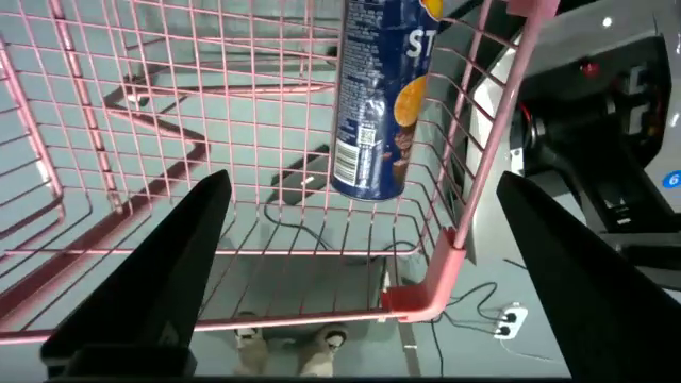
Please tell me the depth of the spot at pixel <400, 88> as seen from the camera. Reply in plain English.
Roughly 9.5 in from the viewpoint.
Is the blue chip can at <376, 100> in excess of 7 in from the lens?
Yes.
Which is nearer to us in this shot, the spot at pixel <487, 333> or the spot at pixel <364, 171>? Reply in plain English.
Looks like the spot at pixel <364, 171>.
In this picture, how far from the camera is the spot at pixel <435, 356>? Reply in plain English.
Roughly 60.1 in from the viewpoint.
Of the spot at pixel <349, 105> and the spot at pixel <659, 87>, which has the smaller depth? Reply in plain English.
The closer one is the spot at pixel <349, 105>.
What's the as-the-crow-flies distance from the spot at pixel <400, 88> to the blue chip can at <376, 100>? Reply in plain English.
That's roughly 0.7 in.
